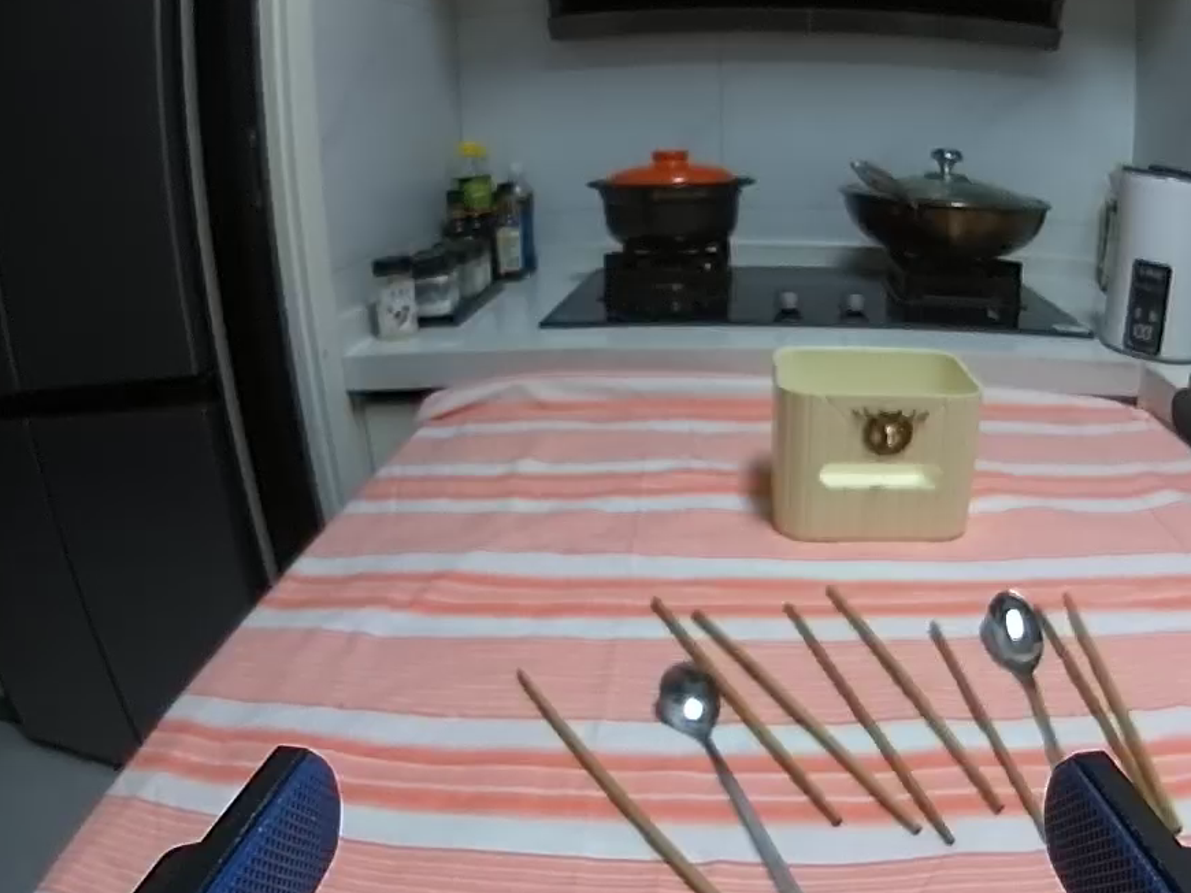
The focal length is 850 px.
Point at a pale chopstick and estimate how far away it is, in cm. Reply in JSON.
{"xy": [690, 874], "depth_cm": 37.4}
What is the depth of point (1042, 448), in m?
0.835
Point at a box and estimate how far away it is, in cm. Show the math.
Location: (872, 434)
Opposite edges: (772, 444), (976, 444)
Span in the image = 976 - 772 = 204 px
True span ~ 16.1 cm
Depth = focal length * true span / span in the image = 850 * 16.1 / 204 = 67.1 cm
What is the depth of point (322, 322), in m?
0.975
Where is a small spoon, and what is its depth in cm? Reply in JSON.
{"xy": [690, 700], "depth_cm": 47.3}
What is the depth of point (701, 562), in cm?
64.5
